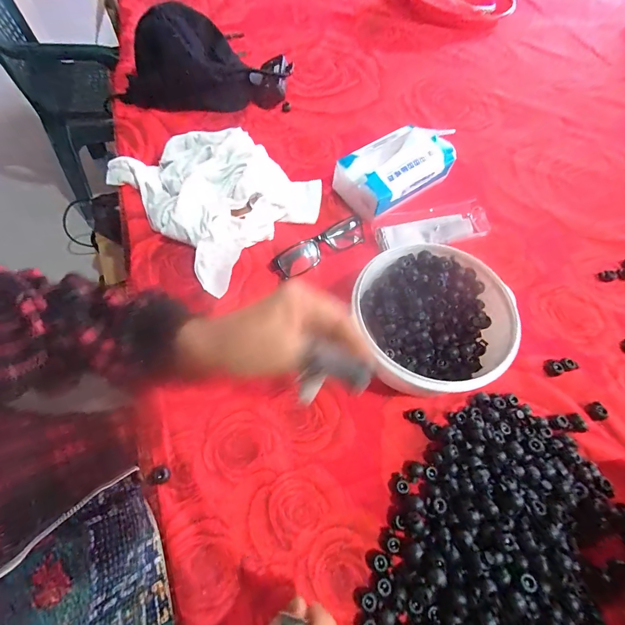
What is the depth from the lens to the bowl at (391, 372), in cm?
38.7
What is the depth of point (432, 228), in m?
0.475
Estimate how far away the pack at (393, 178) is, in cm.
50.0
